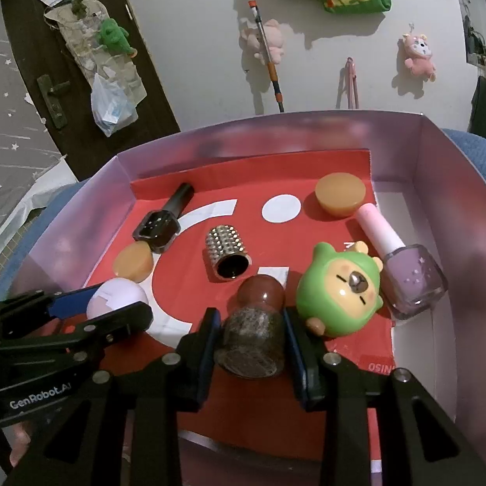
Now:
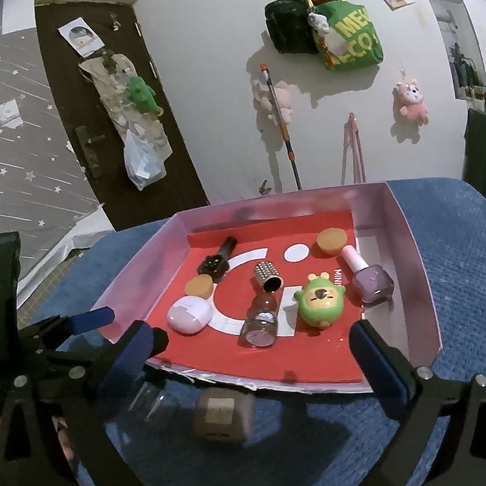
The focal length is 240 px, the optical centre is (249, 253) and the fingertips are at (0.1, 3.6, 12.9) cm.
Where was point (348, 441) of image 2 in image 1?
out of view
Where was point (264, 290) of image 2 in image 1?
[217, 274]
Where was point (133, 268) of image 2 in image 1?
[56, 235]
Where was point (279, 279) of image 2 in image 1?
[245, 258]
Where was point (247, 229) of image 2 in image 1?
[210, 170]
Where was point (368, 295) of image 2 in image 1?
[408, 300]
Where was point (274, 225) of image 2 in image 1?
[249, 165]
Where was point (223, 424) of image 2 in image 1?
out of view
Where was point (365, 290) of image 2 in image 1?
[403, 292]
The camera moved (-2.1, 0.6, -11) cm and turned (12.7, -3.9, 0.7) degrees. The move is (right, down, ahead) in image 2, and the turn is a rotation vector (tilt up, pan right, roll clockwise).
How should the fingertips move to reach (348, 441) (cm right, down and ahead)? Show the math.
Same point in image 1: out of view, so can't triangulate
Estimated depth ~ 11.9 cm
Right of the camera ~ 6.9 cm
Down from the camera ~ 13.2 cm
From the fingertips = (right, down, depth) - fingertips = (6.9, 13.2, 11.9) - (0.1, 3.6, 12.9) = (6.8, 9.6, -1.0) cm
If I closed now, would that point be between the fingertips? no
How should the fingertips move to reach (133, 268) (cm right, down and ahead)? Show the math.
Same point in image 1: (56, 235)
Lens distortion: too large to triangulate
Estimated depth ~ 28.8 cm
Right of the camera ~ -15.3 cm
Down from the camera ~ 2.0 cm
From the fingertips = (right, down, depth) - fingertips = (-15.3, 2.0, 28.8) - (0.1, 3.6, 12.9) = (-15.4, -1.6, 15.9) cm
If I closed now, would that point be between the fingertips? no
